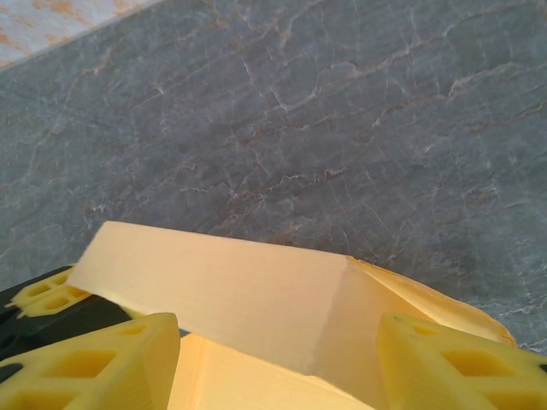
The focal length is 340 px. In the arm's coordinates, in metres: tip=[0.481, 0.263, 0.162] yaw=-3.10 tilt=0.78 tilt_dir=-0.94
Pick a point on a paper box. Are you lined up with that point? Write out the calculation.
Paper box: at (282, 319)
Going straight down, the gripper lands at: (294, 321)
Offset right in the image ≈ -0.005 m
Offset up in the image ≈ 0.000 m
Image right, in the arm's axes = (cos(yaw), sin(yaw)) = (cos(-3.10), sin(-3.10)) = (-0.999, -0.042)
Image up, in the arm's axes = (-sin(yaw), cos(yaw)) = (0.042, -0.999)
Move = offset right × image right + offset up × image up = -0.005 × (-0.999, -0.042) + 0.000 × (0.042, -0.999) = (0.005, 0.000) m
New position = tip + move = (0.481, 0.263) + (0.005, 0.000) = (0.486, 0.263) m
Length of the move = √(0.005² + 0.000²) = 0.005 m
Lined up (within 0.02 m)? 0.005 < 0.02, so yes
